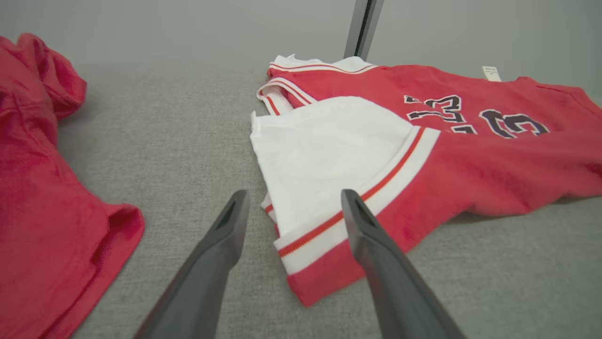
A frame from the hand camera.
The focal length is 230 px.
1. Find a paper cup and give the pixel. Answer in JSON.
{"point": null}
2. At which pixel can you see a sleeve hem, and how far away, in metres? Answer in JSON.
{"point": [320, 231], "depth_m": 0.116}
